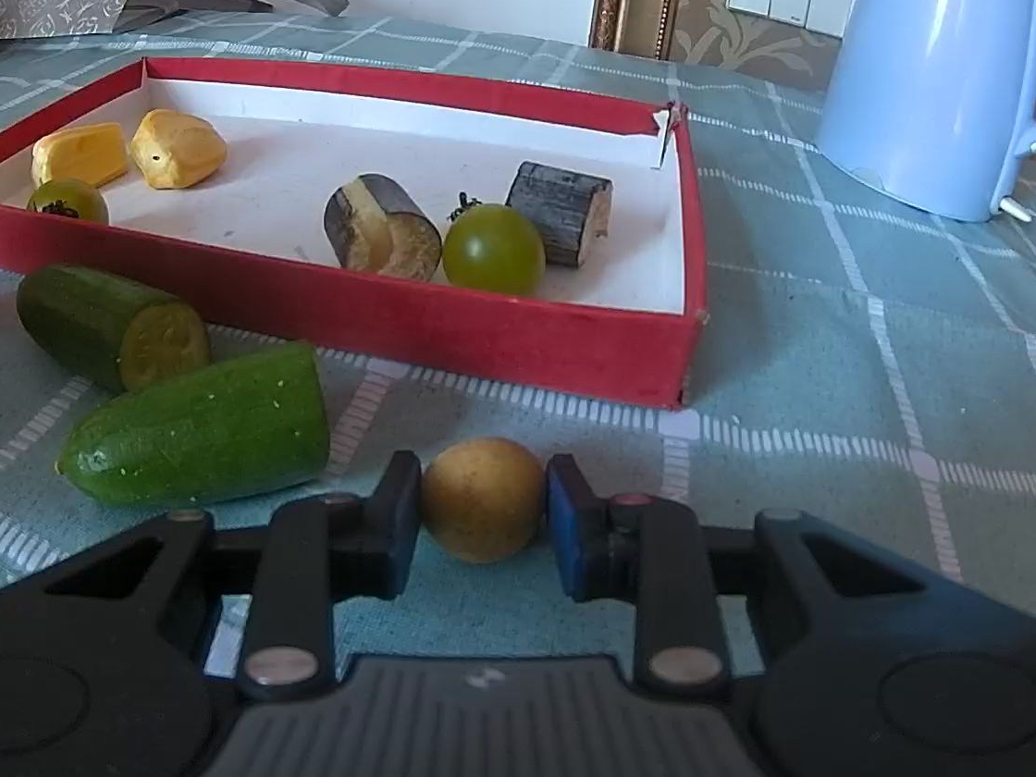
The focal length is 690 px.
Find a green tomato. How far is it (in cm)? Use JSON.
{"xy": [492, 247], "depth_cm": 22.5}
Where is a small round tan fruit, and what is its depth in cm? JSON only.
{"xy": [487, 485], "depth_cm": 12.9}
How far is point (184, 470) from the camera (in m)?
0.147
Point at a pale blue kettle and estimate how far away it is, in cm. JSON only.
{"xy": [933, 88], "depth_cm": 35.7}
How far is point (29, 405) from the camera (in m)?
0.180
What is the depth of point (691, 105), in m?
0.490
